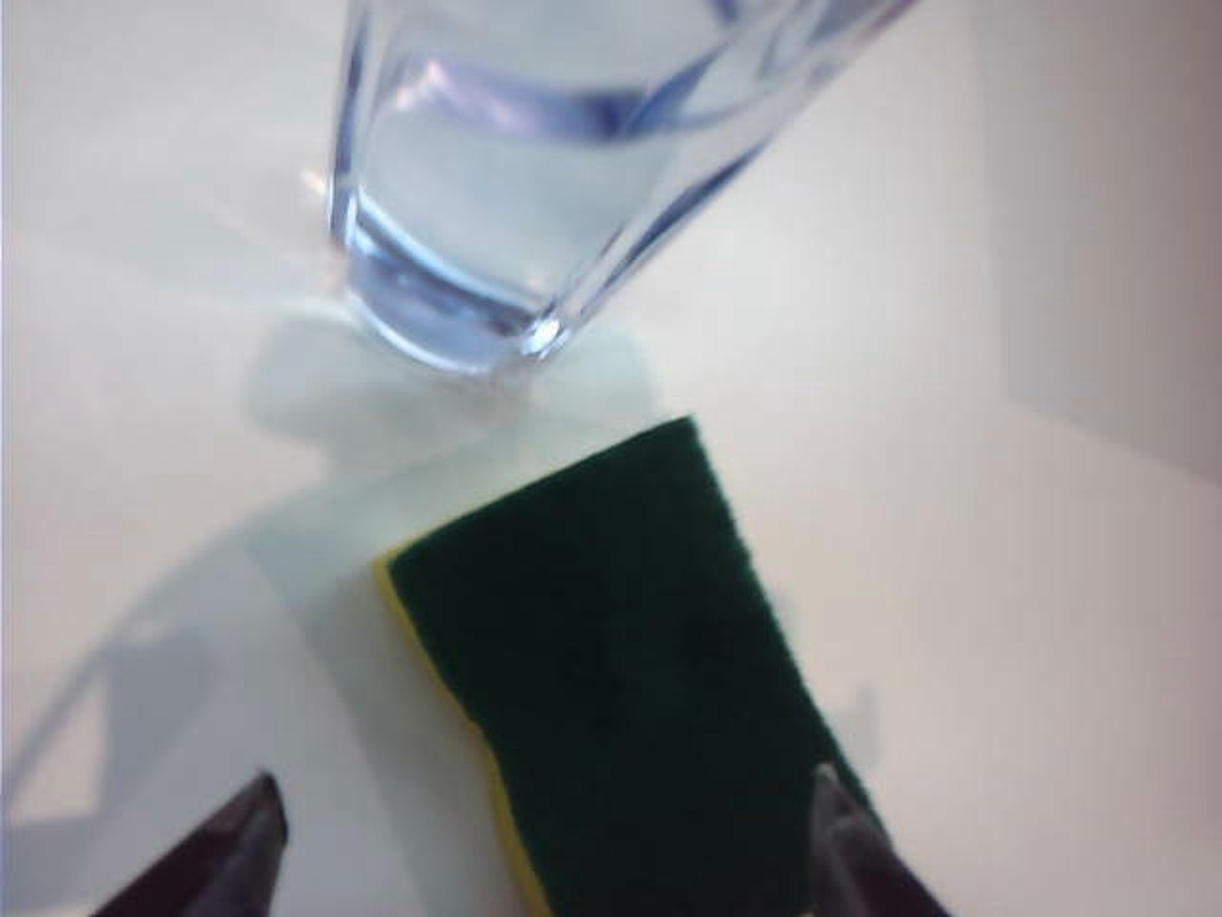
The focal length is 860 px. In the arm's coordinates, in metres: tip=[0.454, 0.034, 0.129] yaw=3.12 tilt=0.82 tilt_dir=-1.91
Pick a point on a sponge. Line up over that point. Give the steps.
Sponge: pixel (621, 677)
Spot straight below the gripper: (436, 752)
Gap right in the image ≈ 0.032 m
Gap up in the image ≈ 0.016 m
Image right, in the arm's axes = (cos(yaw), sin(yaw)) = (cos(3.12), sin(3.12)) = (-1.000, 0.022)
Image up, in the arm's axes = (-sin(yaw), cos(yaw)) = (-0.022, -1.000)
Move = gap right * image right + gap up * image up = 0.032 * (-1.000, 0.022) + 0.016 * (-0.022, -1.000) = (-0.032, -0.015) m
Target = tip + move = (0.454, 0.034) + (-0.032, -0.015) = (0.422, 0.019) m
Distance to move = sqrt((-0.032)^2 + (-0.015)^2) = 0.035 m
Already lined up (within 0.02 m)? 0.035 >= 0.02, so no
